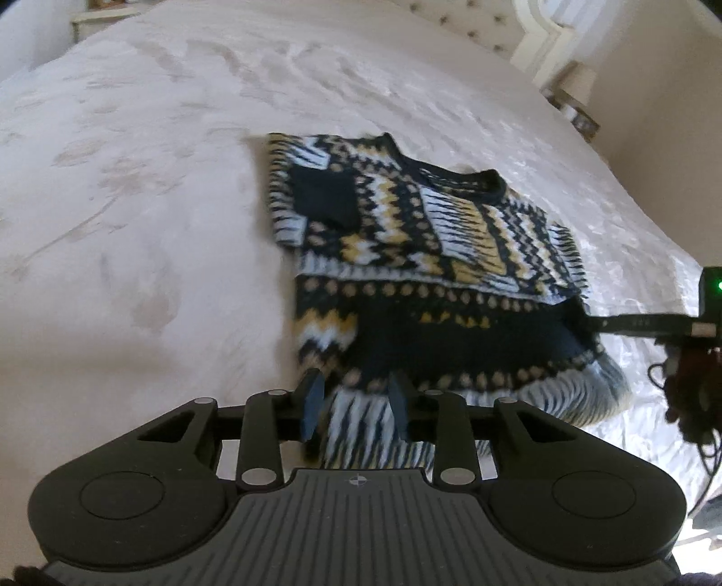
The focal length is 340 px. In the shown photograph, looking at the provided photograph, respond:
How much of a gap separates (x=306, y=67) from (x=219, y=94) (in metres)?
0.22

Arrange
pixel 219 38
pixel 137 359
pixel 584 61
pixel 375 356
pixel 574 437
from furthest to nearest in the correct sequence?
pixel 584 61 > pixel 219 38 > pixel 375 356 > pixel 137 359 > pixel 574 437

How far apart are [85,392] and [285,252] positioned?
0.18m

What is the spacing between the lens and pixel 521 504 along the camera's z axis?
48mm

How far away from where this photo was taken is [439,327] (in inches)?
10.75

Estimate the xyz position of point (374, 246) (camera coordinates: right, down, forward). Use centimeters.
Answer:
(1.8, -4.8, 29.9)

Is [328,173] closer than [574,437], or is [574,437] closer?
[574,437]

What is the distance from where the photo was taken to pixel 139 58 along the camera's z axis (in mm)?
363

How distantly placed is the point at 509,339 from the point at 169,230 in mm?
312

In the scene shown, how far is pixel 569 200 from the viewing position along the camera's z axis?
1.851ft

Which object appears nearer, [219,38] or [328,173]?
[328,173]

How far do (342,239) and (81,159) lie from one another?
28.1cm

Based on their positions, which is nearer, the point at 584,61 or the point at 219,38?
the point at 219,38

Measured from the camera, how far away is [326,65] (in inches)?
21.07

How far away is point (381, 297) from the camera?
10.71 inches

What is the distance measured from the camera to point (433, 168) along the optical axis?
16.89 inches

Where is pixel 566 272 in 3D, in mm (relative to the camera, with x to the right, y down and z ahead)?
(290, -38, 395)

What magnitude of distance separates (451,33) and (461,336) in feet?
5.22

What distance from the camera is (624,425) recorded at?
0.954 ft

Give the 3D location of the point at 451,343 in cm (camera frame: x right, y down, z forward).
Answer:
(7.9, 3.5, 26.7)

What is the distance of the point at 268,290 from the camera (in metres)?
0.24

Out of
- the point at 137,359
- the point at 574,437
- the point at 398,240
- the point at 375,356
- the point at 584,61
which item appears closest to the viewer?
the point at 574,437

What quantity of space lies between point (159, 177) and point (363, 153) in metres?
0.23
